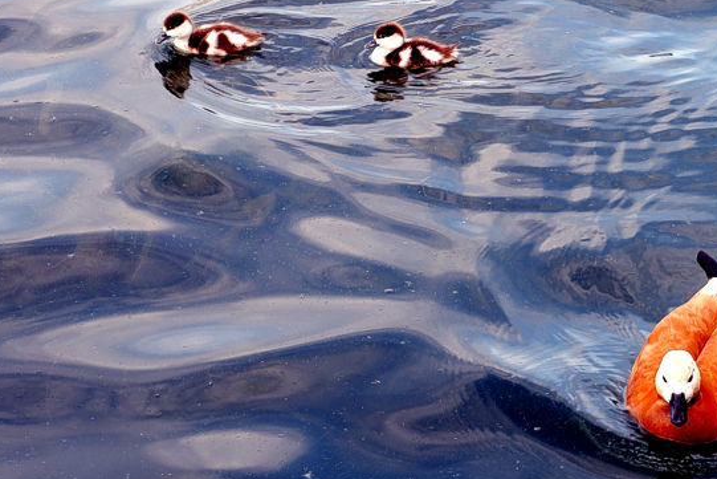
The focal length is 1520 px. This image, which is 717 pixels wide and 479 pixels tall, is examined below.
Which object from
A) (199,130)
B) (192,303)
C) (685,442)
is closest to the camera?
(685,442)

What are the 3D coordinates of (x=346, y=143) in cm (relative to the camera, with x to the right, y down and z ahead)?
(-8, -62, 995)

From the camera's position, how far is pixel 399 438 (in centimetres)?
751

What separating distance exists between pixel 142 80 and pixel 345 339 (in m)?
3.46

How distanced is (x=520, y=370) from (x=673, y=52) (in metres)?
3.75

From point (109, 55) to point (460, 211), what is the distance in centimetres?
350

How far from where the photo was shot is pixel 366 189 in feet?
30.8

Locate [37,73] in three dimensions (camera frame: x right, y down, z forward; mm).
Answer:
(-2256, -1179, 11086)

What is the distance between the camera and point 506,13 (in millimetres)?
11348

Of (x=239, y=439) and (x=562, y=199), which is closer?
(x=239, y=439)

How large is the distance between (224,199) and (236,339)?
141 centimetres

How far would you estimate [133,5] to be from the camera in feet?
39.5

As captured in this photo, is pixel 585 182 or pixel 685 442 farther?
pixel 585 182

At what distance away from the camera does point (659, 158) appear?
9.47 metres

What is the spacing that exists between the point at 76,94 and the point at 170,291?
2.63m

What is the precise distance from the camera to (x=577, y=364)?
7.86 metres

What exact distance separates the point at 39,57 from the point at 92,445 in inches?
175

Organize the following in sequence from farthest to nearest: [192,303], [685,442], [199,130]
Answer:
[199,130], [192,303], [685,442]

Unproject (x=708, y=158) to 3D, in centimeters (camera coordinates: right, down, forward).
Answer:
(220, -51, 944)

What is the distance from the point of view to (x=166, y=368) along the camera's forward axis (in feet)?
26.6

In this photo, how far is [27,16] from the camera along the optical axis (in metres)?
11.9

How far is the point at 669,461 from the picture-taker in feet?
23.7

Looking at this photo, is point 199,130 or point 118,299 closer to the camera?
point 118,299
